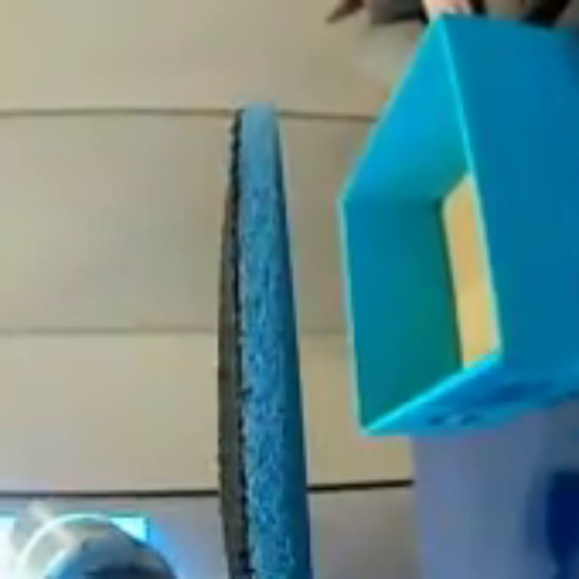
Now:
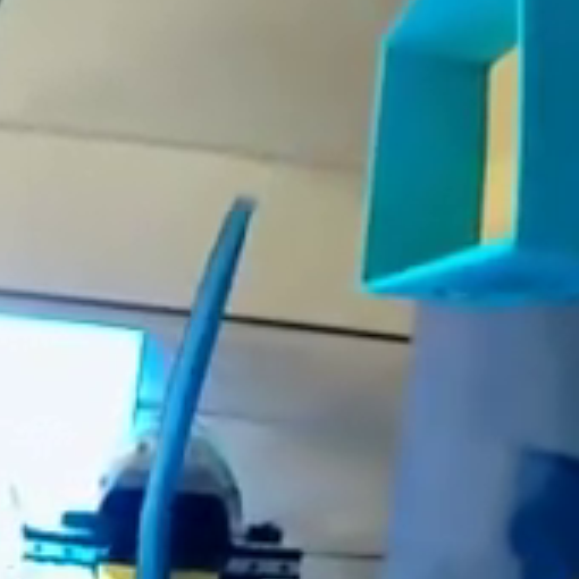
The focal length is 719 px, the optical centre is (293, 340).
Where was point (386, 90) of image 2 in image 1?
[351, 243]
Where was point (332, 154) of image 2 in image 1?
[304, 321]
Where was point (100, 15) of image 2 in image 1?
[55, 212]
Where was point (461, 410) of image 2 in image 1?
[475, 528]
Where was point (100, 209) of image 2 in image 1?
[83, 403]
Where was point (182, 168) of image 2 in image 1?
[163, 353]
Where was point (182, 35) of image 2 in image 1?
[136, 223]
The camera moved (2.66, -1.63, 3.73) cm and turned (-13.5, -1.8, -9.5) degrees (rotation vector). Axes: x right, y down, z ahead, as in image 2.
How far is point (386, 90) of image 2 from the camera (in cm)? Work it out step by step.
Match in image 1: (351, 243)
Lens distortion: too large to triangulate
Depth ≈ 77.8 cm
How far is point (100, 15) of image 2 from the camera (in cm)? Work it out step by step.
Match in image 1: (55, 212)
Lens distortion: too large to triangulate
Depth ≈ 220.5 cm
